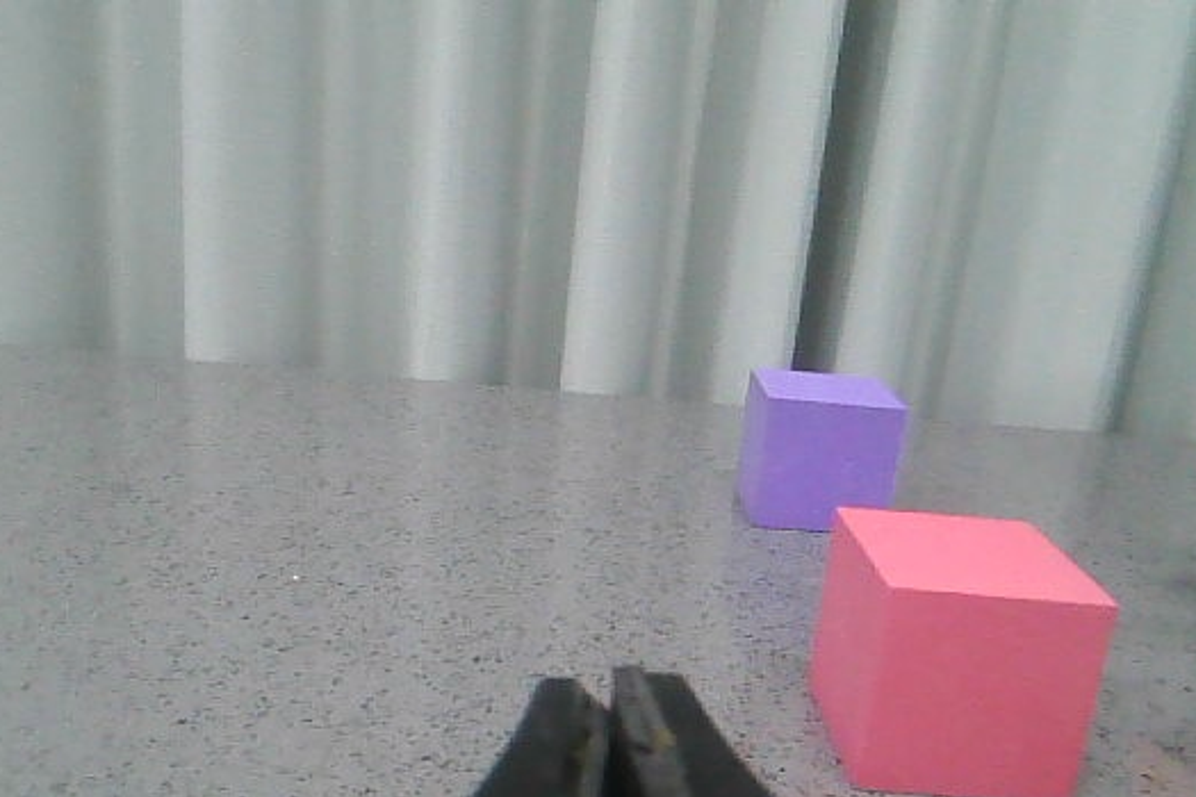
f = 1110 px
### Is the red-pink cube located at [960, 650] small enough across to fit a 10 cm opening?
yes

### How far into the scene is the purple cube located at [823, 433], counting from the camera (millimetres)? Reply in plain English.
The depth of the purple cube located at [823, 433] is 483 mm.

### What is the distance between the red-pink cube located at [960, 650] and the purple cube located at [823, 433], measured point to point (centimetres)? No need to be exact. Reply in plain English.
The actual distance between the red-pink cube located at [960, 650] and the purple cube located at [823, 433] is close to 20 cm.

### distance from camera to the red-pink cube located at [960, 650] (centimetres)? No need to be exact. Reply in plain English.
The distance between the lens and the red-pink cube located at [960, 650] is 29 cm.

